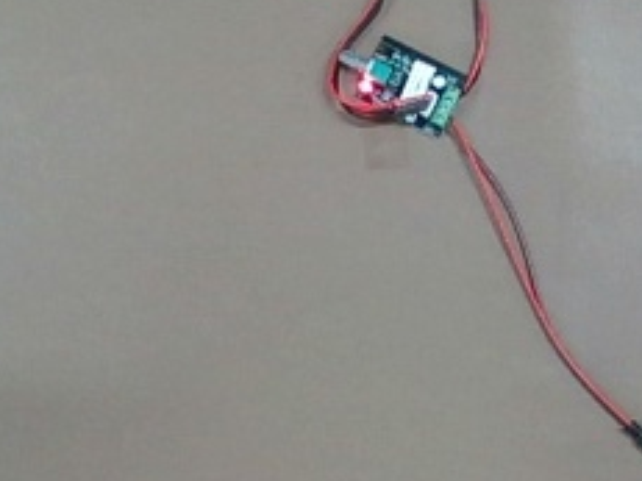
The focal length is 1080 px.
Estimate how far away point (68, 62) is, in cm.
55.9
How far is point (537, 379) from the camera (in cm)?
58.6
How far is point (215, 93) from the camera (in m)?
0.563
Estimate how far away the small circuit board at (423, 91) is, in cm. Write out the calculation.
Physical span ≈ 5.0 cm
Endpoints: (368, 64), (455, 108)
Span in the image = √((455 − 368)² + (108 − 64)²) = 97 px
Distance from the camera = focal length × physical span / span in the image = 1080 × 5.0 / 97 = 55.7 cm
